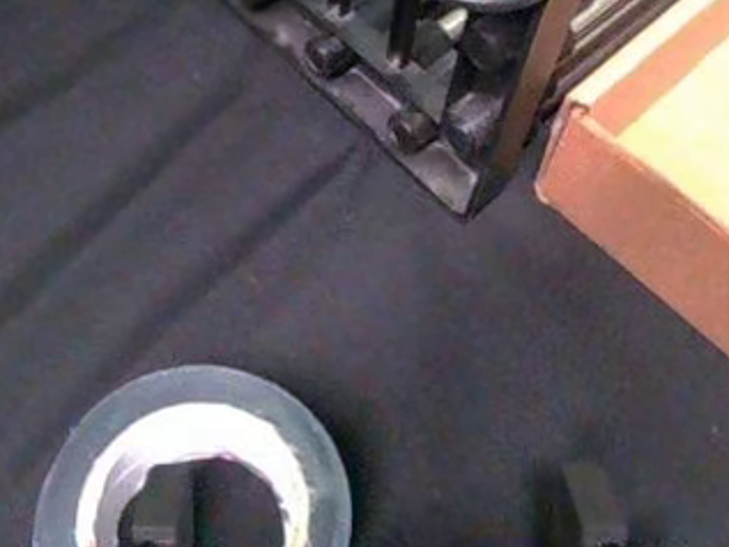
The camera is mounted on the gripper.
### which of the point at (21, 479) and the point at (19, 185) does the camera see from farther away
The point at (19, 185).

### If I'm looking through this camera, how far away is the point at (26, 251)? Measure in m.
Approx. 0.223 m.

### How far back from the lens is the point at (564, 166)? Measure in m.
Approx. 0.220 m.

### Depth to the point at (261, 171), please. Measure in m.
Approx. 0.237 m.

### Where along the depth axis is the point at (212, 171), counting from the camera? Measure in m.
Approx. 0.236 m.

